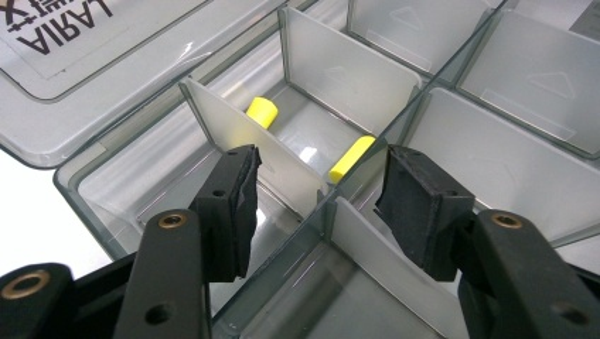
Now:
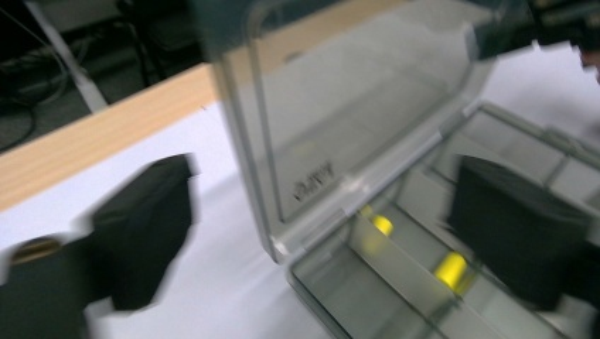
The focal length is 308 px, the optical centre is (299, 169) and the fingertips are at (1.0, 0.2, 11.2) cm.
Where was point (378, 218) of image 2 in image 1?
[255, 100]
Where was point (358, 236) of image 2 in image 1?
[217, 128]
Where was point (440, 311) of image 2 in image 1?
[320, 216]
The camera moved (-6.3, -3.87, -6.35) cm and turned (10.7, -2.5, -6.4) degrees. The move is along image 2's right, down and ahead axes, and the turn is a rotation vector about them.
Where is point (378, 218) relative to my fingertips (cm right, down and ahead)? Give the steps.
In image 1: (255, 100)
Lens distortion: small
With the camera's turn undone = (255, 100) rotated by (-10.7, 2.5, 6.4) degrees = (274, 155)
Shift in x = 274 − 378 = -104 px
Pixels from centre = 274 − 299 = -25 px
Depth = (focal length × move right − pixels from centre × move ahead) / shift = (308 × (-6.3) − (-25) × (-6.35)) / (-104) = (-1940.4 − 158.75) / (-104) = -2099.15 / (-104) = 20.2 cm
Right of the camera = (x − centre x) × depth / focal length = (378 − 299) × 20.2 / 308 = 5.2 cm
Down from the camera = (y − centre y) × depth / focal length = (218 − 169) × 20.2 / 308 = 3.2 cm
From the fingertips = (right, down, depth) − fingertips = (5.2, 3.2, 20.2) − (1.0, 0.2, 11.2) = (4.2, 3.0, 9.0) cm
Between the fingers? no
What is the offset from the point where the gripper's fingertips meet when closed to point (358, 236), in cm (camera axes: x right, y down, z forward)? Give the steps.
In image 1: (217, 128)
Lens distortion: small
With the camera's turn undone = (217, 128) rotated by (-10.7, 2.5, 6.4) degrees = (234, 178)
Shift in x = 234 − 358 = -124 px
Pixels from centre = 234 − 299 = -65 px
Depth = (focal length × move right − pixels from centre × move ahead) / shift = (308 × (-6.3) − (-65) × (-6.35)) / (-124) = (-1940.4 − 412.75) / (-124) = -2353.15 / (-124) = 19.0 cm
Right of the camera = (x − centre x) × depth / focal length = (358 − 299) × 19.0 / 308 = 3.6 cm
Down from the camera = (y − centre y) × depth / focal length = (236 − 169) × 19.0 / 308 = 4.1 cm
From the fingertips = (right, down, depth) − fingertips = (3.6, 4.1, 19.0) − (1.0, 0.2, 11.2) = (2.6, 3.9, 7.8) cm
Between the fingers? no
